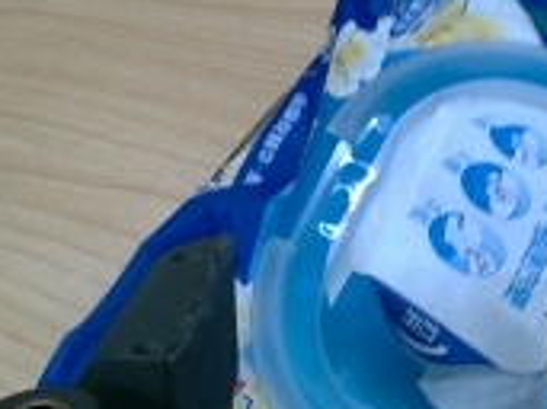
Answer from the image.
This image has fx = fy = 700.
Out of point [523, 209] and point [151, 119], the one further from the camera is point [151, 119].
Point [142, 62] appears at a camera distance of 0.24 m.
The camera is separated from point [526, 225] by 0.14 m.
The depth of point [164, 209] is 0.20 m.
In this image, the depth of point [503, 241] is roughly 0.13 m.
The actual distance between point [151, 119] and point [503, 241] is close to 0.13 m.
